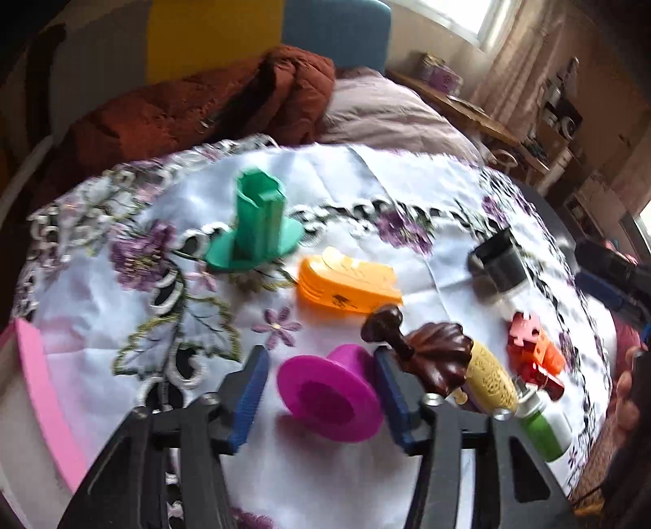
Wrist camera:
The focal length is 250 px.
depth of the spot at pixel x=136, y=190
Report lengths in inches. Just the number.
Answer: 7.3
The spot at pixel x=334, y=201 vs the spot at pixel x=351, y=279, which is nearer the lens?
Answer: spot at pixel x=351, y=279
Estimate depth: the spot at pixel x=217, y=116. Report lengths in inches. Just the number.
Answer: 13.8
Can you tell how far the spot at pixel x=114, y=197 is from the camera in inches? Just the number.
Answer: 6.8
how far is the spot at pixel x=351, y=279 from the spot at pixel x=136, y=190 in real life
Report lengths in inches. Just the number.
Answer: 8.7
